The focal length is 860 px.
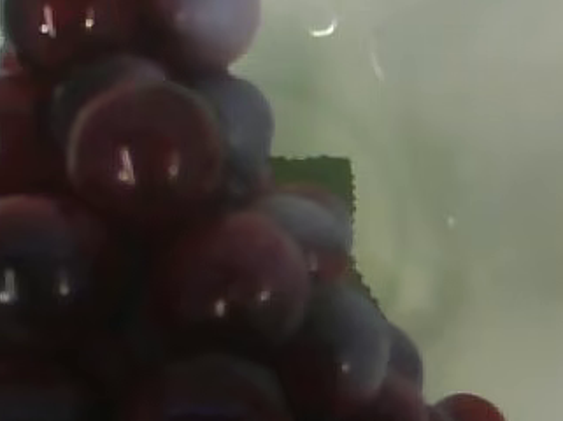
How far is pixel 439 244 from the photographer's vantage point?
259 mm

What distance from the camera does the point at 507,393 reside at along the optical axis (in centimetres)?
25.7

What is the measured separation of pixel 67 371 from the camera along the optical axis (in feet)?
0.319

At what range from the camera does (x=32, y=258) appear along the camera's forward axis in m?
0.095

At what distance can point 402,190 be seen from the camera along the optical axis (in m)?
0.258

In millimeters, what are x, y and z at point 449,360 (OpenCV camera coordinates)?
(49, 44, 257)

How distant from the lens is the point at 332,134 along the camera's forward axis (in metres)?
0.251

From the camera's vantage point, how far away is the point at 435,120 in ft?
0.833

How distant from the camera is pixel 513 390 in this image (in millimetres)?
257

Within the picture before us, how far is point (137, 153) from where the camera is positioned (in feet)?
0.324
